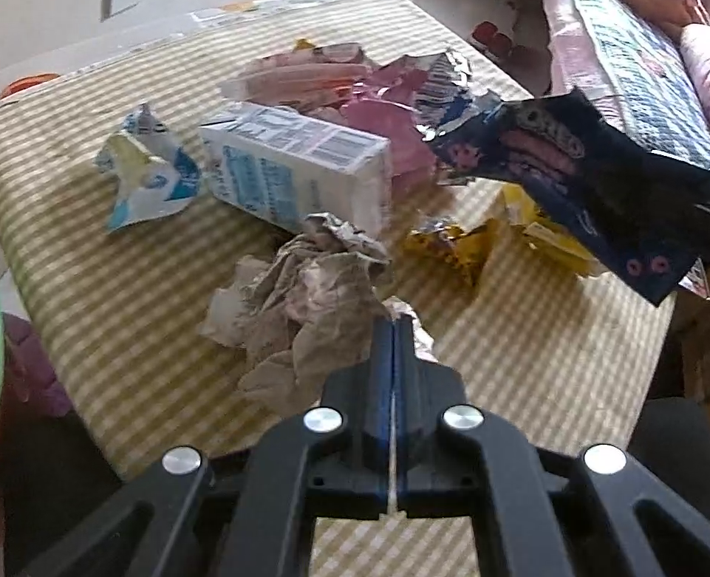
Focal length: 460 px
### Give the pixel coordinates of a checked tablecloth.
[118, 284]

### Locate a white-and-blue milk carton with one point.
[295, 173]

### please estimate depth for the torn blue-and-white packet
23 centimetres

